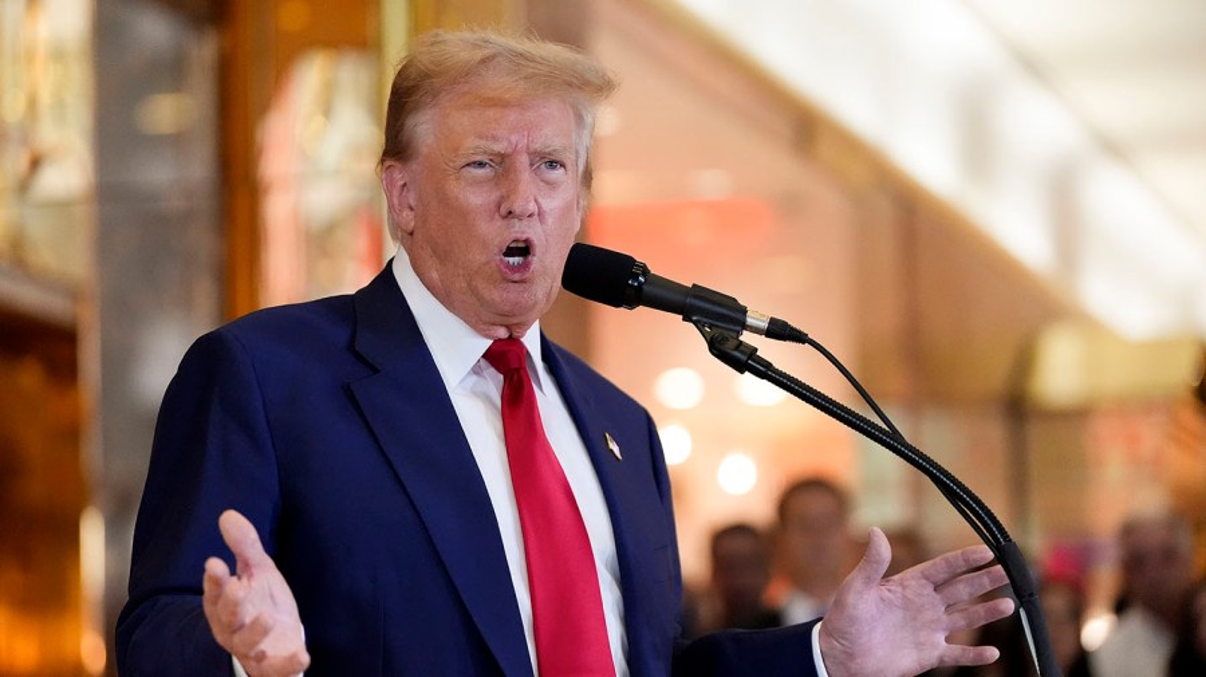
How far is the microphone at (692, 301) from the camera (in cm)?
371.9
